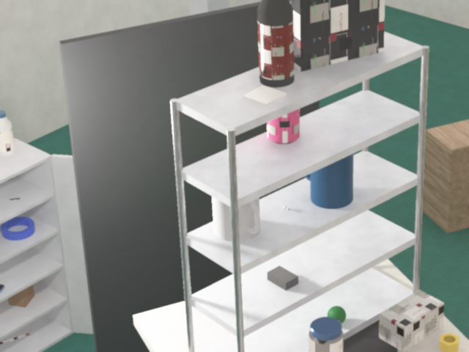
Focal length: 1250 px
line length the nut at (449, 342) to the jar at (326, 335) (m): 0.31
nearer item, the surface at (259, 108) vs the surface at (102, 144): surface at (259, 108)
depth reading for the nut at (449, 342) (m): 2.56
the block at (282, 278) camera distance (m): 2.50
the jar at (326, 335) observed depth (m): 2.39
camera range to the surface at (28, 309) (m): 4.09
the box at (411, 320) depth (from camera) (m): 2.56
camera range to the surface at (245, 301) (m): 2.47
